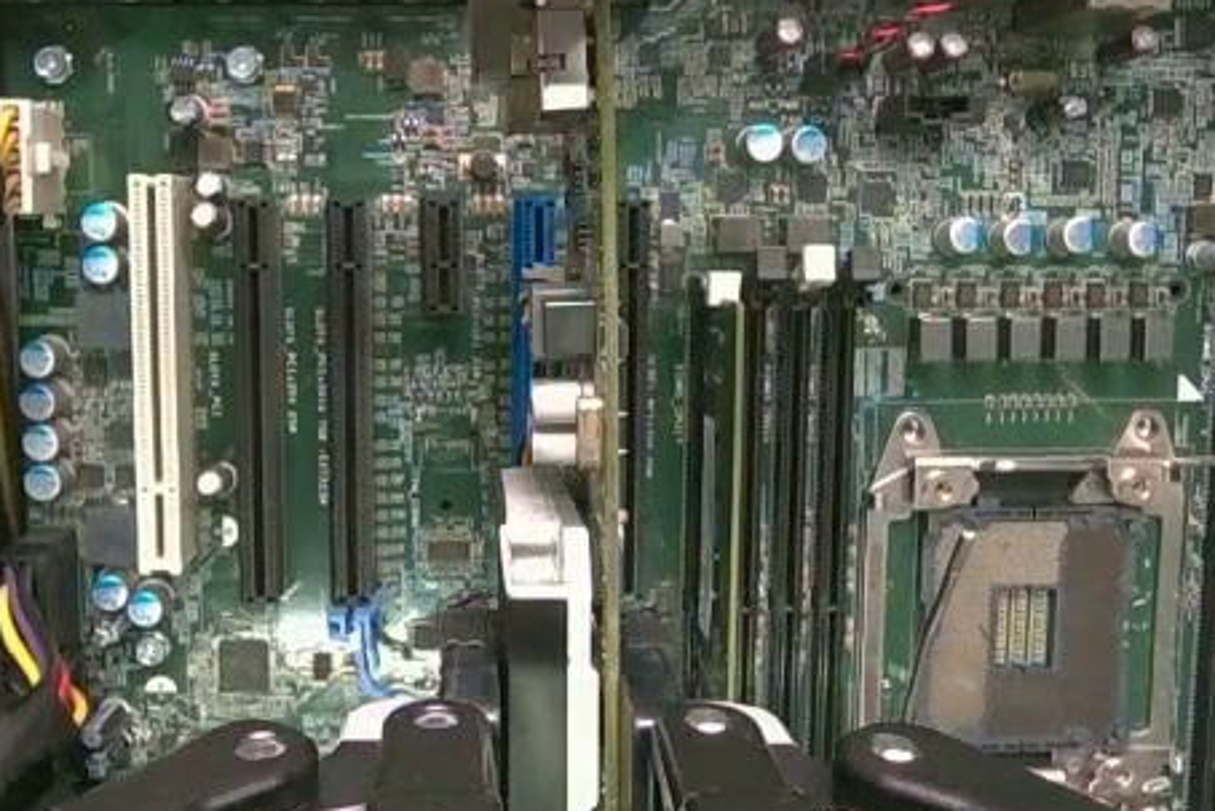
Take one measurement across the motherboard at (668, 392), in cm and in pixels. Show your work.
Physical span ≈ 27.1 cm
Edge pixels: (28, 389), (1211, 396)
Span in pixels = √((1211 − 28)² + (396 − 389)²) = 1183 px
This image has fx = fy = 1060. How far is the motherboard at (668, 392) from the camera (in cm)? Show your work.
Depth = focal length × physical span ÷ span in pixels = 1060 × 27.1 ÷ 1183 = 24.3 cm
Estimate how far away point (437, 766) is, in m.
0.100
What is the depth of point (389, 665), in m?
0.245
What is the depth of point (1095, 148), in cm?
24.0
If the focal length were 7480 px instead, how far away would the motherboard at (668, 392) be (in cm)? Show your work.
Depth = focal length × physical span ÷ span in pixels = 7480 × 27.1 ÷ 1183 = 171.4 cm
